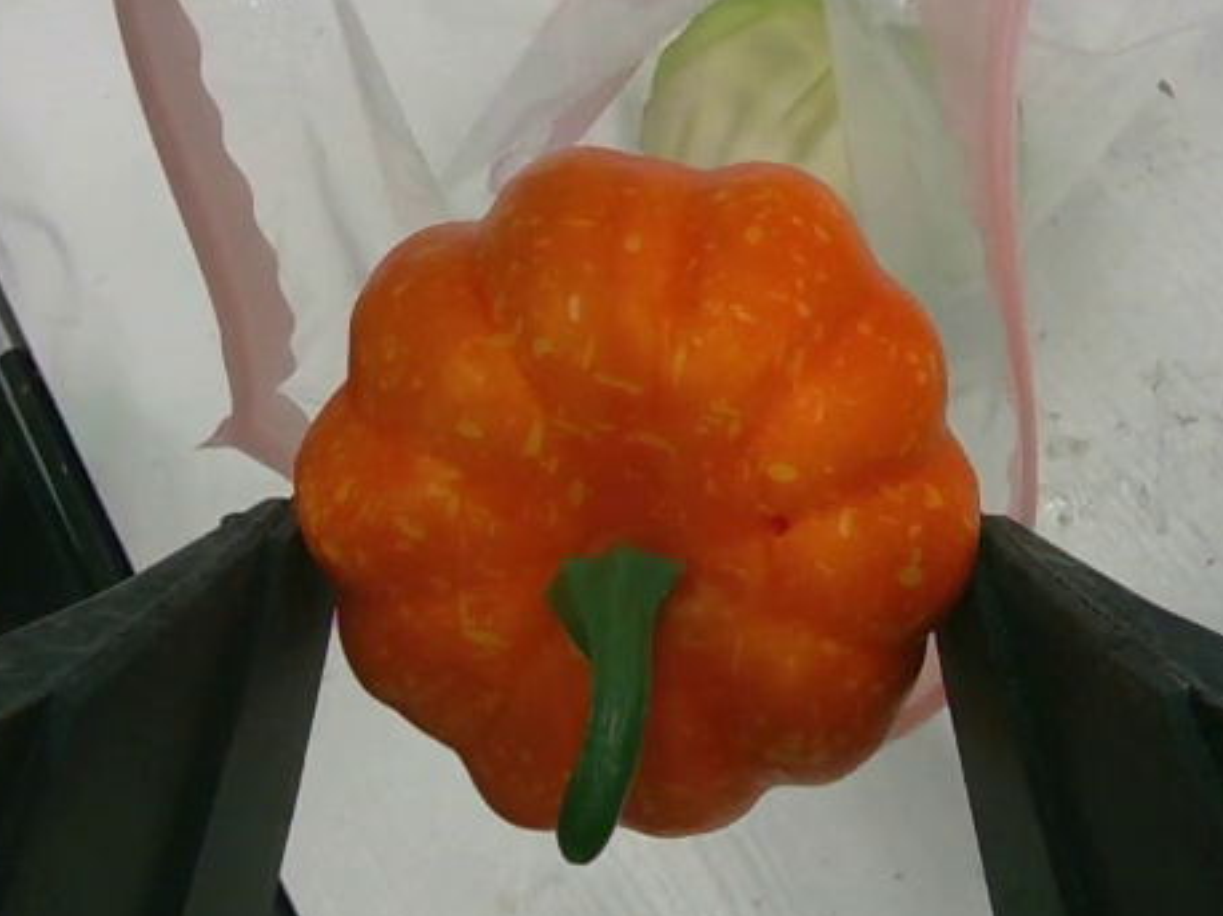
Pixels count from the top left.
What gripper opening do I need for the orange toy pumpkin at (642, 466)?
0.070m
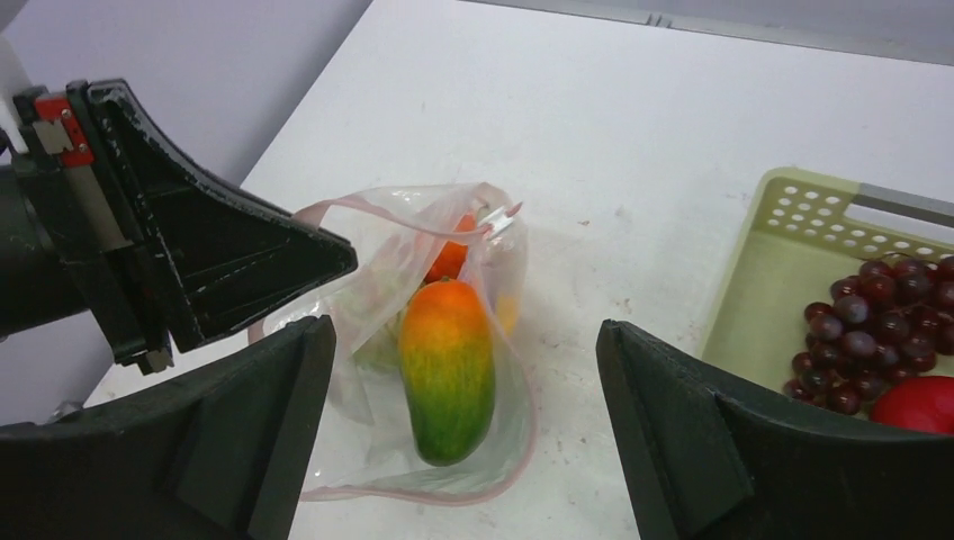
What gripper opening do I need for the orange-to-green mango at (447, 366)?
0.059m
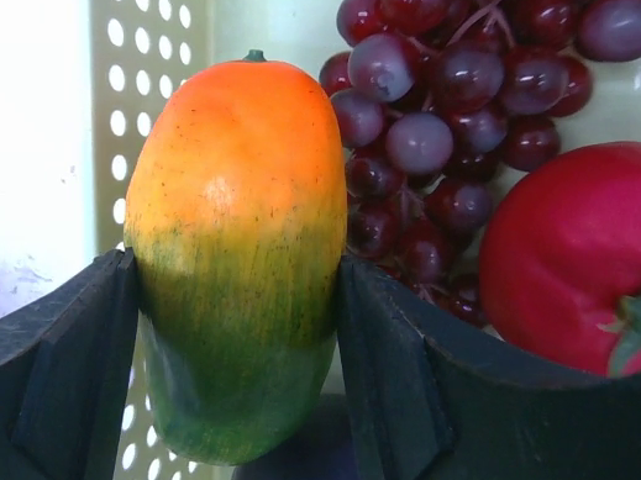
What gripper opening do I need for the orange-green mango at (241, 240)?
0.051m
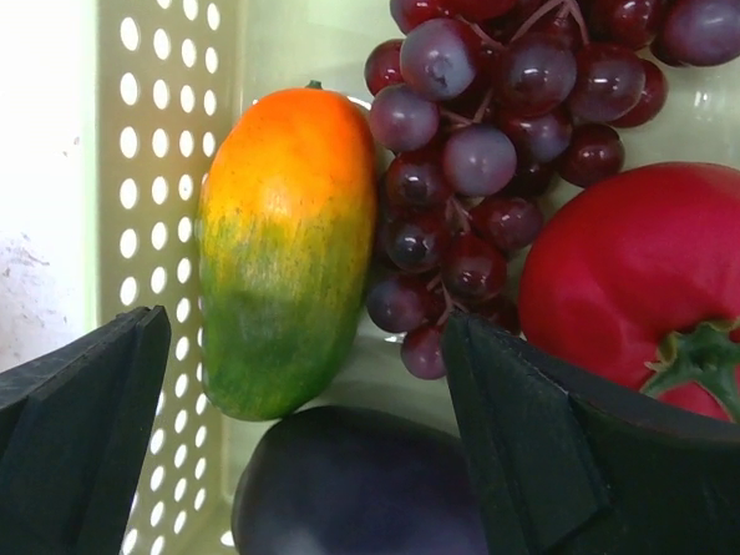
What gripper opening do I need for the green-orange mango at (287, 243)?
0.057m
